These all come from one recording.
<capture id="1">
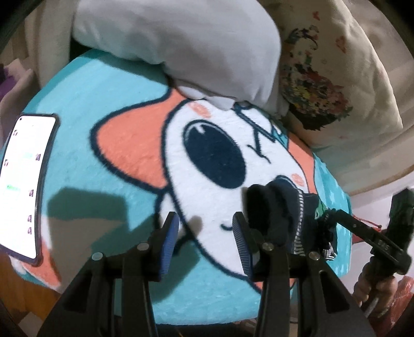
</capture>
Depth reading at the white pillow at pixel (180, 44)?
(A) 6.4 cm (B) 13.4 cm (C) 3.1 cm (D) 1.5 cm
(B)
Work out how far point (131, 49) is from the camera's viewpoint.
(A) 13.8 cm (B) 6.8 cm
(A)
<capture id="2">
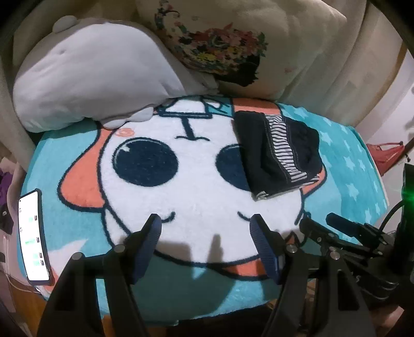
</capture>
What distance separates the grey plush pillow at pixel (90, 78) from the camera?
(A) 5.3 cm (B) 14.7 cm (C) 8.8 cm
(B)
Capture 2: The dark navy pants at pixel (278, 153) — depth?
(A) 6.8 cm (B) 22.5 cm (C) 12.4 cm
(B)
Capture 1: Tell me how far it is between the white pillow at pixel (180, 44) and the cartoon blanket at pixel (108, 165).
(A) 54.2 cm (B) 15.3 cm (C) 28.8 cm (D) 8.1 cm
(B)
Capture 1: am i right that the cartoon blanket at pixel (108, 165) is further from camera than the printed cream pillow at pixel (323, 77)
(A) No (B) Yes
(A)
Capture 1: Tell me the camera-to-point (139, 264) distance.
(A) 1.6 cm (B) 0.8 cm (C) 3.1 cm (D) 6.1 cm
(D)
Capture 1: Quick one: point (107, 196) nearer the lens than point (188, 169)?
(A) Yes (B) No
(A)
